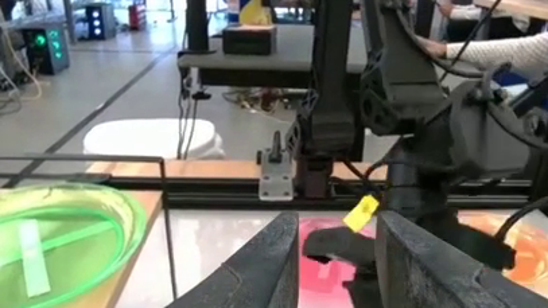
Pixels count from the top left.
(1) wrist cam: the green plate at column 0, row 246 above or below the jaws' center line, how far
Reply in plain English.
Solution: Looking through the wrist camera, the vertical separation between the gripper's forward line and the green plate is 10.5 cm down.
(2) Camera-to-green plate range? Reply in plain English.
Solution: The camera sees the green plate at a depth of 30.6 cm.
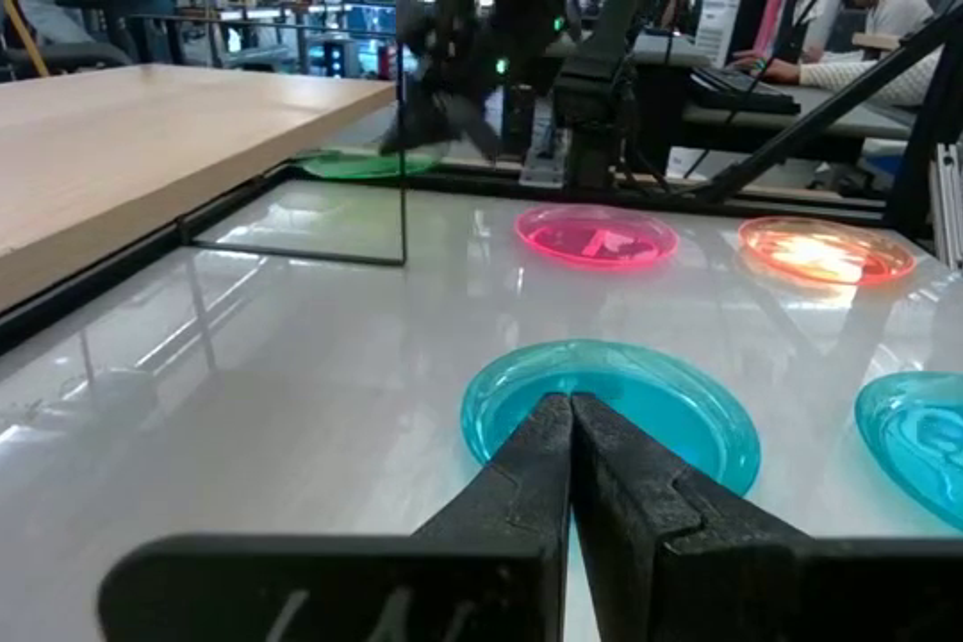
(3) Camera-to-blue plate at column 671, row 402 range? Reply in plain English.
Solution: The camera sees the blue plate at a depth of 33.1 cm.
